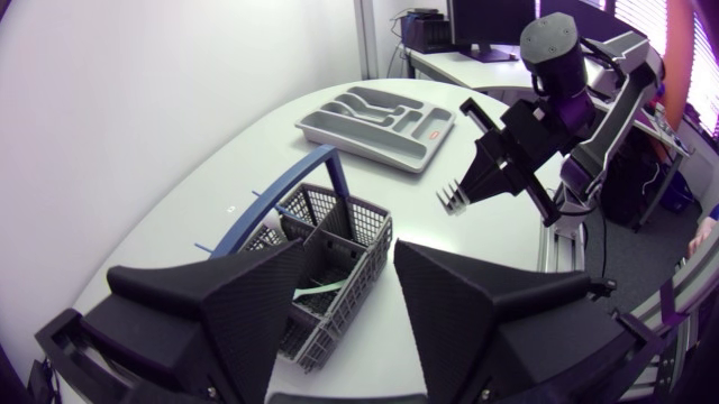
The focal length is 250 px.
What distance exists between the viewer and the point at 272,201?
222mm

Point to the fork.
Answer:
(452,201)

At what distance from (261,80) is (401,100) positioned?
1.621ft

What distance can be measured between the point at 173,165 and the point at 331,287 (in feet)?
1.993

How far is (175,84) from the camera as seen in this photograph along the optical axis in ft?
1.811

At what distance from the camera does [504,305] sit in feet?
0.124

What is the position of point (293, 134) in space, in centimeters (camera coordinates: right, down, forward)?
(-16.3, -14.5, 73.1)

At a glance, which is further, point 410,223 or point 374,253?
point 410,223

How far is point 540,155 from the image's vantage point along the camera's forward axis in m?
0.156

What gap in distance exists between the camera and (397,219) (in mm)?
457

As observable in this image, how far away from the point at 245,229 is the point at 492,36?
1.453 metres

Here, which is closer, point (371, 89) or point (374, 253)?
point (374, 253)

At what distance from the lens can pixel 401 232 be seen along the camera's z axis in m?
0.434

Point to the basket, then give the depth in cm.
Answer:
(336, 213), 35.2 cm

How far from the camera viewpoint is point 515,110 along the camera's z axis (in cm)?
16.6

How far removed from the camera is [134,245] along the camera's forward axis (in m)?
0.471

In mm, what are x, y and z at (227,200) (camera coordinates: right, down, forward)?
(-286, 41, 552)

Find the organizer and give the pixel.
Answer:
(336, 137)

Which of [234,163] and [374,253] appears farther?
[234,163]

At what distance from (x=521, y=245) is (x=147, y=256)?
2.592 feet
